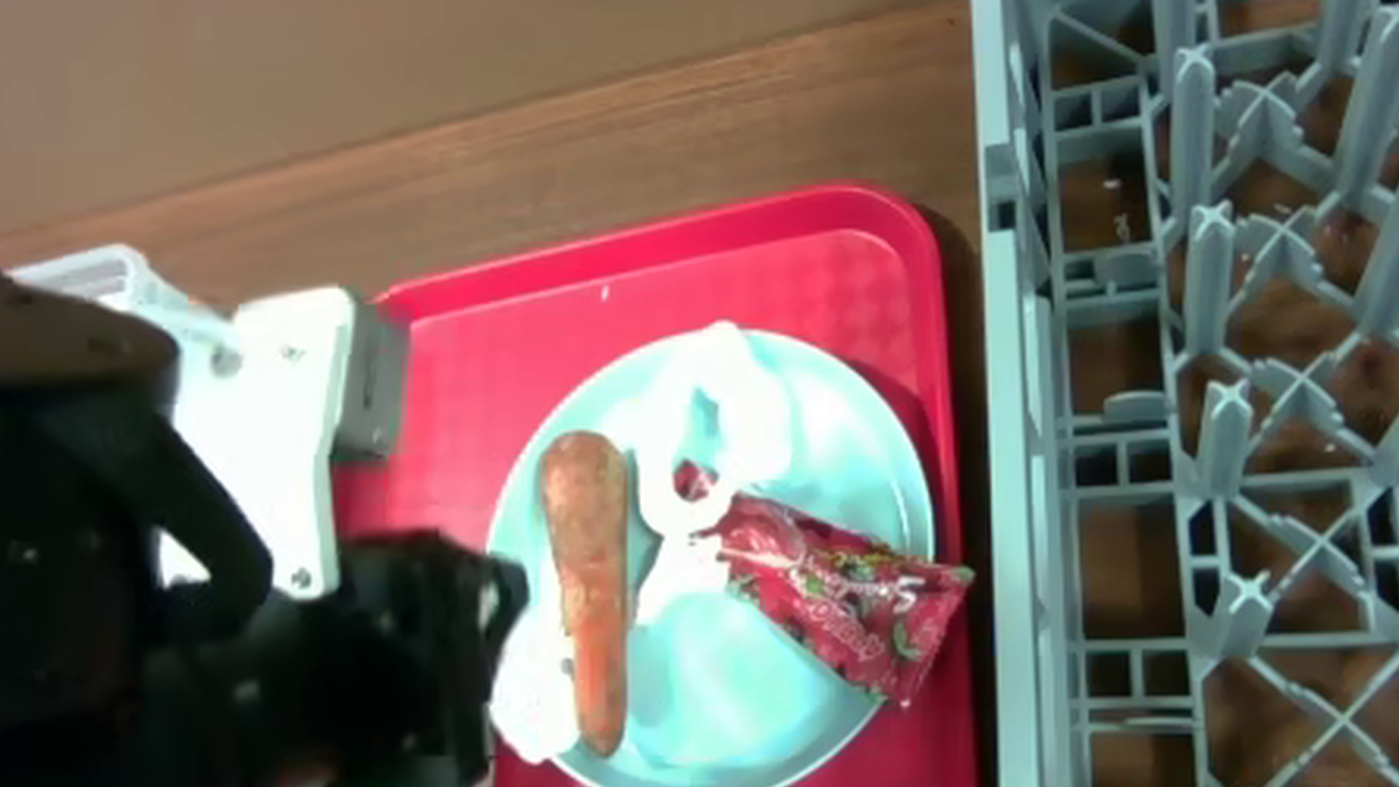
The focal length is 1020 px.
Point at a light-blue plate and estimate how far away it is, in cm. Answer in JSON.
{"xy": [744, 716], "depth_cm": 37.7}
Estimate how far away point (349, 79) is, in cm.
49.8
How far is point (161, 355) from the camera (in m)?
0.17
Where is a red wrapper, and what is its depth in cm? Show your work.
Pixel: (864, 600)
Edges: (732, 569), (942, 642)
Apparent size = √((942 - 732)² + (642 - 569)²) = 222 px
Physical size ≈ 7.7 cm
Distance from the camera = focal length × physical size / apparent size = 1020 × 7.7 / 222 = 35.4 cm
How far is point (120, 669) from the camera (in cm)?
17.4
